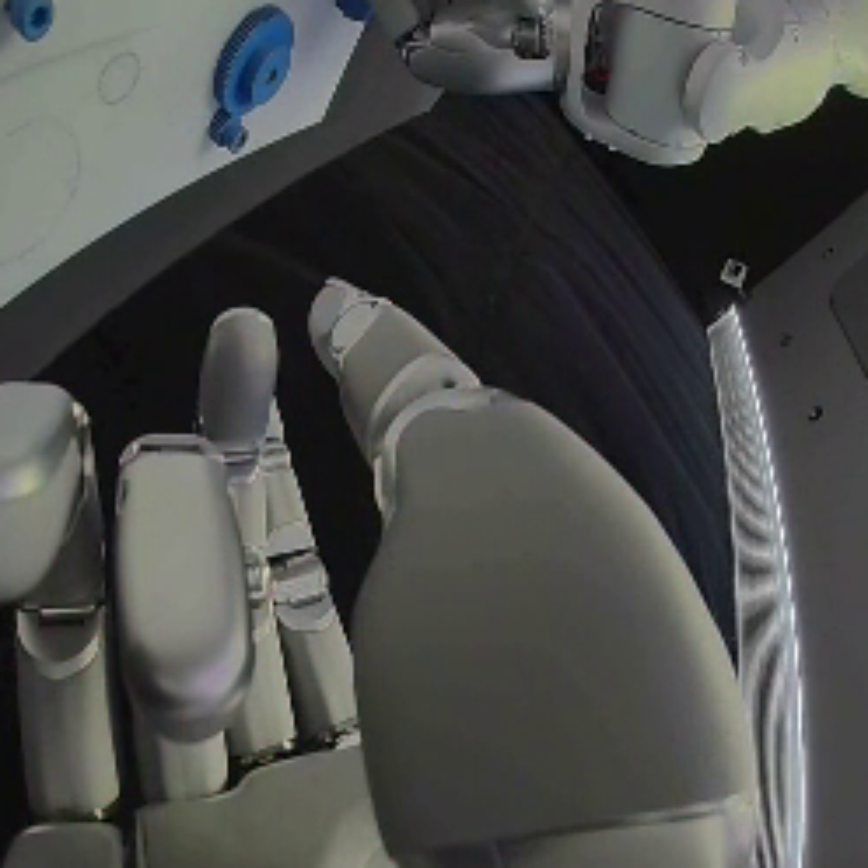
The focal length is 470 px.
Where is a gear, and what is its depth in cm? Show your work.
Location: (253, 71)
Endpoints: (230, 110), (278, 13)
Size in the image = √((278 - 230)² + (110 - 13)²) = 108 px
True size ≈ 5.6 cm
Depth = focal length × true size / size in the image = 470 × 5.6 / 108 = 24.4 cm
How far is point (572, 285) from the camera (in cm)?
149.9
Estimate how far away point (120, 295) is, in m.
0.320
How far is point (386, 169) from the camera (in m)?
1.176
